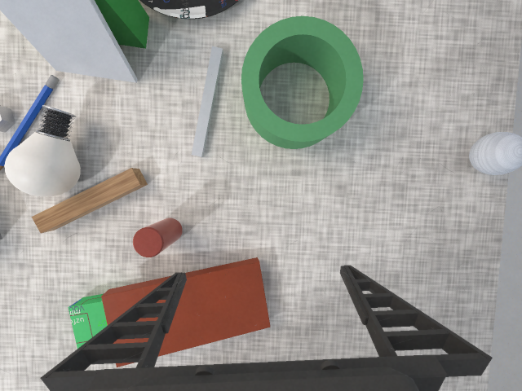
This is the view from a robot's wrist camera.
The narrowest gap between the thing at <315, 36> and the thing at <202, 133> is 3.0cm.
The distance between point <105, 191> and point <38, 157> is 5.7cm.
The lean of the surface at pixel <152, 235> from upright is 90 degrees.
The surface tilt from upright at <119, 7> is 0 degrees.
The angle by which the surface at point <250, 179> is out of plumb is 90 degrees.
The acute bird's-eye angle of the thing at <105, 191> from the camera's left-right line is 26 degrees.
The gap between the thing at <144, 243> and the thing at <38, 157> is 8.6cm.
